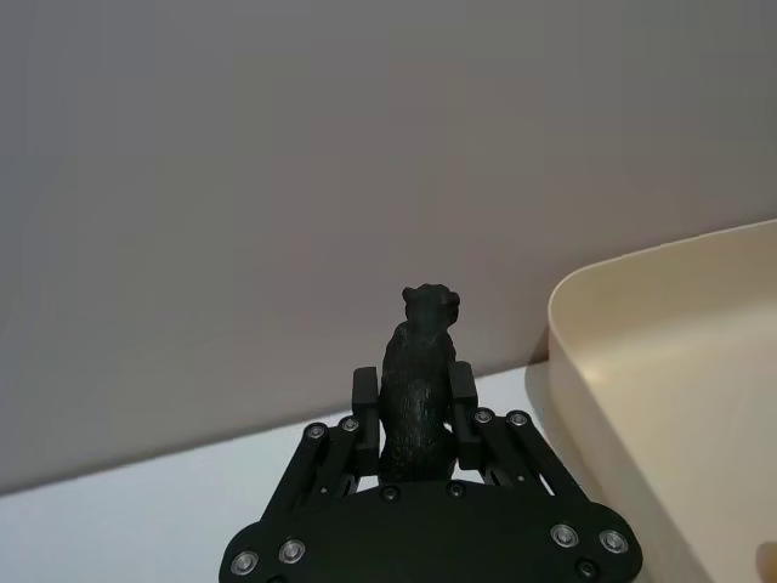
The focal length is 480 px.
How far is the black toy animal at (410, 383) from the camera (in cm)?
16.5
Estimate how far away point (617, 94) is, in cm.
24.5
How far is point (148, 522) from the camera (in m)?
0.28
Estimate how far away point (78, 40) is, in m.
0.18
